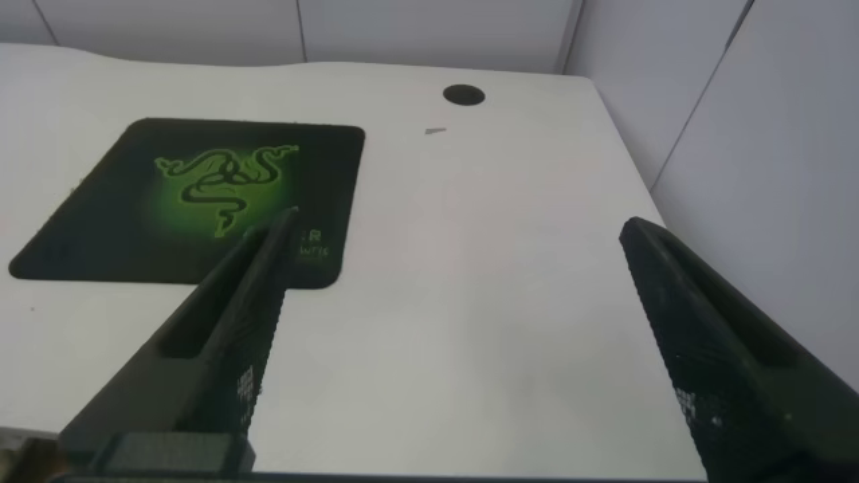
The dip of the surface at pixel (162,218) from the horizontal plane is 0°.
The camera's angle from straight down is 44°.
